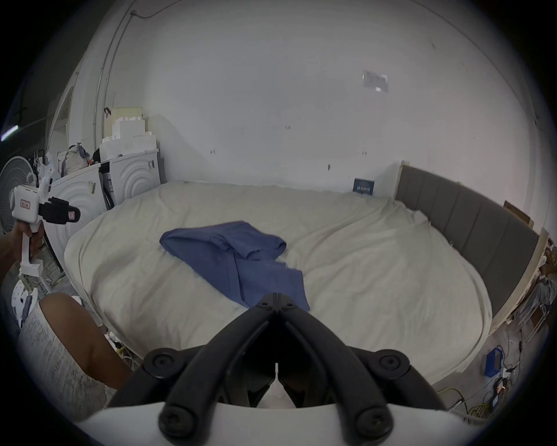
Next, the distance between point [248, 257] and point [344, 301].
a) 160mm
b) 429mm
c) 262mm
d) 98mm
c
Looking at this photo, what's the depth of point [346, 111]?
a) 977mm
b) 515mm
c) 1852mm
a
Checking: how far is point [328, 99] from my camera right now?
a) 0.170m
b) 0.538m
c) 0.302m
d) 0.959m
d
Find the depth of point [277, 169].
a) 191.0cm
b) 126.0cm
b
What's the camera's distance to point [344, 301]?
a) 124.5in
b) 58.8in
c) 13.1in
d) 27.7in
c
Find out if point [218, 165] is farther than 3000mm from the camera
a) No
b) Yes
a
